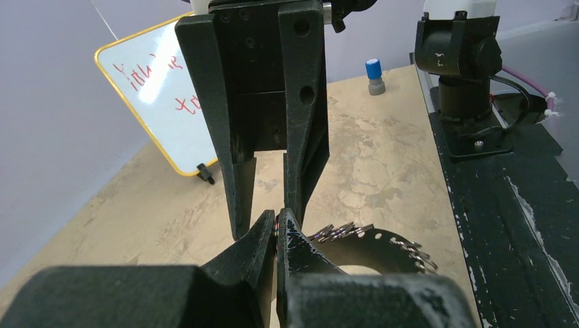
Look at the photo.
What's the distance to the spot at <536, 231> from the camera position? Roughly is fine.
About 10in.
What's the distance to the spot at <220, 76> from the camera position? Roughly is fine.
About 6in.
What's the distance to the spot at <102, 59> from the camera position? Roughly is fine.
About 20in.
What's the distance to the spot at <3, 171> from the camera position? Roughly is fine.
About 21in.
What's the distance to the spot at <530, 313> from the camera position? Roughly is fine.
About 9in.
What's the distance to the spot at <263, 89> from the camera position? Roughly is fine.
About 7in.
